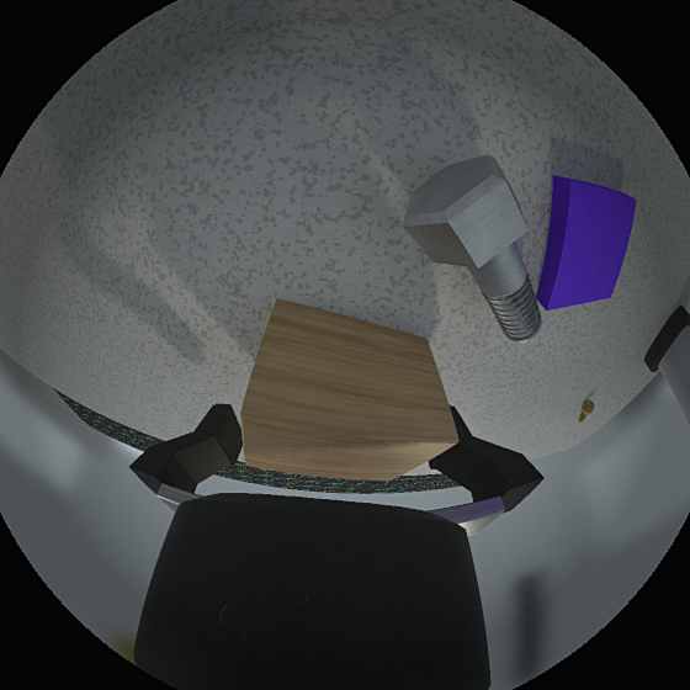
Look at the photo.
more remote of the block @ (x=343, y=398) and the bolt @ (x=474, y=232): block
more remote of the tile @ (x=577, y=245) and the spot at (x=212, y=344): spot at (x=212, y=344)
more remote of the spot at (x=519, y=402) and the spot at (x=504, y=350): spot at (x=519, y=402)
